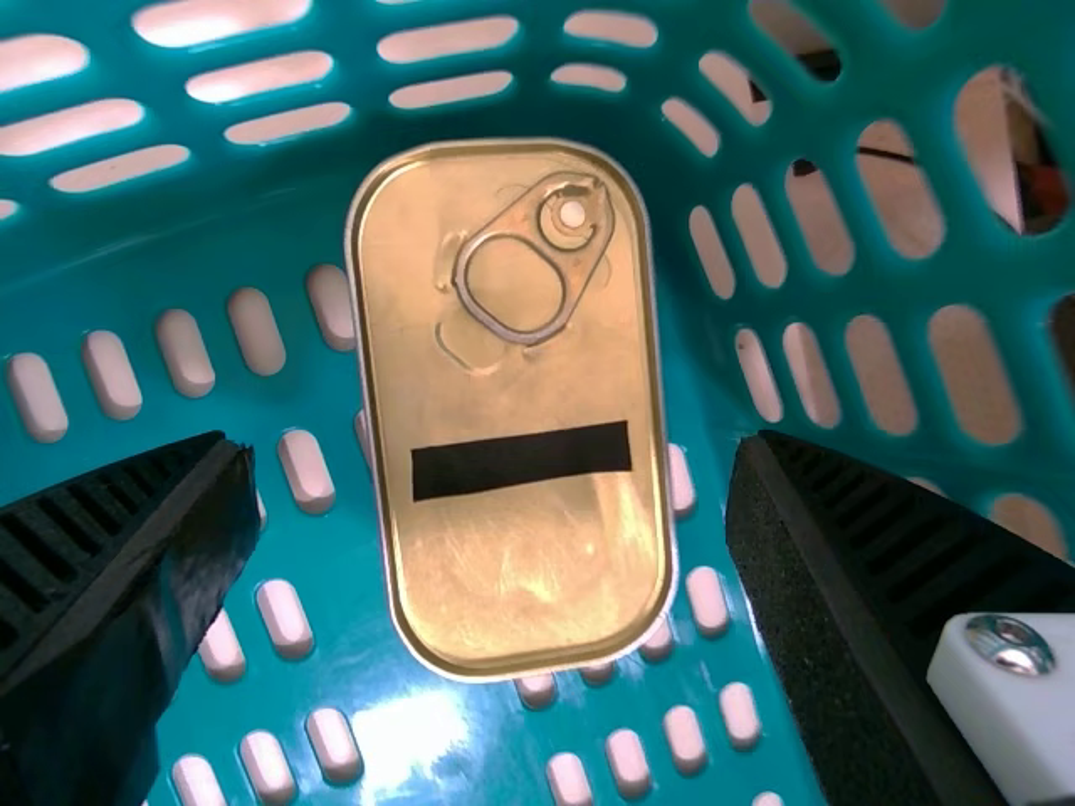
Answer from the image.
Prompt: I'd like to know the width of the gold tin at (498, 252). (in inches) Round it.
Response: roughly 2 in

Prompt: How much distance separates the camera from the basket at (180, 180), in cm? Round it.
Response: roughly 14 cm

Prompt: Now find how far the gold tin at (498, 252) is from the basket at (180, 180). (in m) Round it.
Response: roughly 0.07 m

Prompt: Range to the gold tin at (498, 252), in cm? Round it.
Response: roughly 12 cm

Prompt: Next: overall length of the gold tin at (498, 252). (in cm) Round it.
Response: roughly 10 cm

